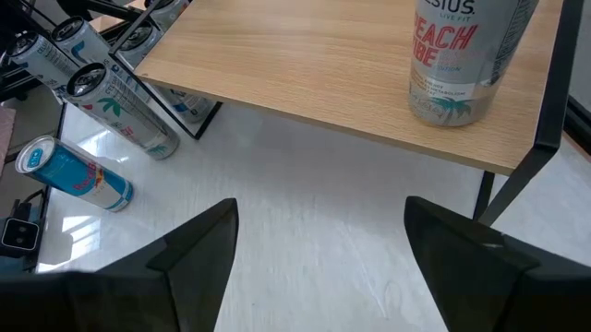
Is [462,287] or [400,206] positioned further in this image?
[400,206]

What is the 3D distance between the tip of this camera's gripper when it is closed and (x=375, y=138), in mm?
147

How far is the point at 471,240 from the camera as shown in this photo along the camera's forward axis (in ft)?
0.238

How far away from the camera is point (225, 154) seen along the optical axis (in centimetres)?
45.6

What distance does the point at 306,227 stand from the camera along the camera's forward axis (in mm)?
369

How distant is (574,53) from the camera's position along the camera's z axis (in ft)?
0.612

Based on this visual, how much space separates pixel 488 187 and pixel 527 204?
0.128ft

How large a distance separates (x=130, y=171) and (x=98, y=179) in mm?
90

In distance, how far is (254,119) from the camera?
1.562 ft

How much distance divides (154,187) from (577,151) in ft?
1.795

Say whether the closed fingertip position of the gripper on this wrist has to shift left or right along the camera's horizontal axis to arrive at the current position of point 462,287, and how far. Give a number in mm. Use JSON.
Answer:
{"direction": "right", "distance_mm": 33}

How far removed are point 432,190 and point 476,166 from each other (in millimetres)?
151

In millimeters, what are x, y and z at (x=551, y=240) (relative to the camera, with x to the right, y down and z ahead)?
(258, 74, 296)

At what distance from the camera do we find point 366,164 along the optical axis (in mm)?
389

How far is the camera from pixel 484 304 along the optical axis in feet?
0.227

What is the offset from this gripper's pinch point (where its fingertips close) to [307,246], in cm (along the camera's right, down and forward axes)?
(0.7, 7.8, 24.8)

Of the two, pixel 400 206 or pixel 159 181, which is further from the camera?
pixel 159 181

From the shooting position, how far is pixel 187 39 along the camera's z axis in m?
0.361

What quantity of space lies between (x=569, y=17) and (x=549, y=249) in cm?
21.5

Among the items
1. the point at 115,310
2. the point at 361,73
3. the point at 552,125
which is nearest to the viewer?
the point at 115,310

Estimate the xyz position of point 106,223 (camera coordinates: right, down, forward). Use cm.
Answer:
(-28.2, 8.7, 44.8)

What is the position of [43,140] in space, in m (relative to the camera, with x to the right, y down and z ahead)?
(-0.299, -0.031, 0.355)

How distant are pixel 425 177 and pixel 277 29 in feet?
0.800

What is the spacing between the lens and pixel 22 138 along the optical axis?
6.960ft

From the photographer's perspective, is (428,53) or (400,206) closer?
(428,53)

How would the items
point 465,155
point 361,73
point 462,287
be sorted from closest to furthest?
point 462,287
point 465,155
point 361,73

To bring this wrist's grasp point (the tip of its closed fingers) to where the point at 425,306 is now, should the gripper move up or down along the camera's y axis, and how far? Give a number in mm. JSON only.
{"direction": "down", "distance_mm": 122}
